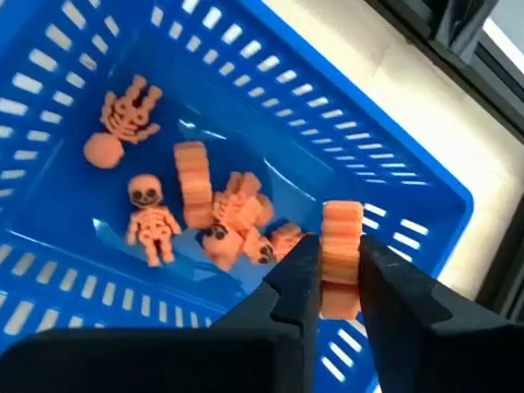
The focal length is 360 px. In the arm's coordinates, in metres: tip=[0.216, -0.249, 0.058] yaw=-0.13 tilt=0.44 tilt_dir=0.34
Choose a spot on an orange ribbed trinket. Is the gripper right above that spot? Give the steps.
Orange ribbed trinket: at (340, 237)
Where the gripper would land: (281, 213)
Gap right in the picture ~ -0.005 m, ignoring height (the point only appears right of the landing spot because of the viewpoint)
Gap up in the picture ~ 0.008 m, ignoring height (the point only appears below the landing spot because of the viewpoint)
Picture right, in the arm's axes = (cos(yaw), sin(yaw)) = (cos(-0.13), sin(-0.13)) = (0.992, -0.130)
Picture up, in the arm's axes = (-sin(yaw), cos(yaw)) = (0.130, 0.992)
Move = gap right * picture right + gap up * picture up = -0.005 * (0.992, -0.130) + 0.008 * (0.130, 0.992) = (-0.004, 0.009) m
New position = tip + move = (0.216, -0.249) + (-0.004, 0.009) = (0.212, -0.240) m
Distance to move = sqrt((-0.004)**2 + 0.009**2) = 0.010 m
Lined up (within 0.02 m)? 0.010 < 0.02, so yes
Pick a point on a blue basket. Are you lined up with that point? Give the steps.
Blue basket: at (423, 192)
Where the gripper would land: (281, 213)
Gap right in the picture ~ 0.054 m
Gap up in the picture ~ 0.012 m
Picture right, in the arm's axes = (cos(yaw), sin(yaw)) = (cos(-0.13), sin(-0.13)) = (0.992, -0.130)
Picture up, in the arm's axes = (-sin(yaw), cos(yaw)) = (0.130, 0.992)
Move = gap right * picture right + gap up * picture up = 0.054 * (0.992, -0.130) + 0.012 * (0.130, 0.992) = (0.055, 0.005) m
New position = tip + move = (0.216, -0.249) + (0.055, 0.005) = (0.271, -0.244) m
Distance to move = sqrt(0.055**2 + 0.005**2) = 0.055 m
Lined up (within 0.02 m)? 0.055 >= 0.02, so no
